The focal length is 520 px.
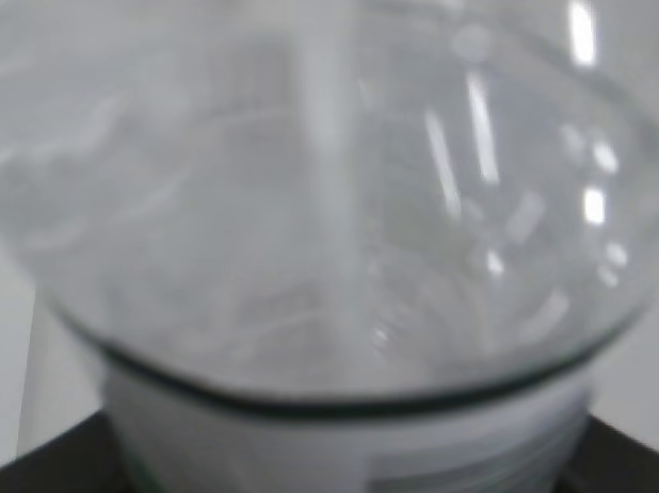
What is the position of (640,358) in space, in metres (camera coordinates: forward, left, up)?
(0.340, -0.200, -0.072)

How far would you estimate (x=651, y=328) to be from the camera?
0.343 meters

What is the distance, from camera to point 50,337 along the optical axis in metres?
0.428

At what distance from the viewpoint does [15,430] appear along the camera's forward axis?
395mm

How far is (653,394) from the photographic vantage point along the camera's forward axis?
0.335 m

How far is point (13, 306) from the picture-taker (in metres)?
0.414

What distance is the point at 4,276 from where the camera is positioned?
1.330 ft

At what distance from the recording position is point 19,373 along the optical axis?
16.05 inches

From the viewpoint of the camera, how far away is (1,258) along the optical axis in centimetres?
40.3

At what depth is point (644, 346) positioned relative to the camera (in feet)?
1.120
